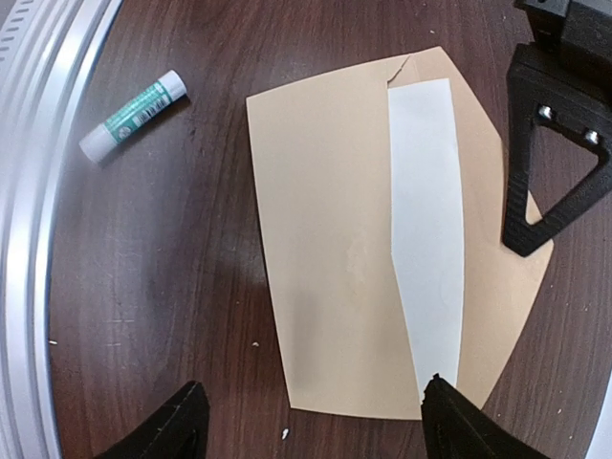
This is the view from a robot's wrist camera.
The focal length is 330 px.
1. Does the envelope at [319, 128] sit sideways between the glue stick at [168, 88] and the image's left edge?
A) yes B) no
B
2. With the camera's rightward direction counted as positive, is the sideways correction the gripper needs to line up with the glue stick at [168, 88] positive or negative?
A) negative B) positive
A
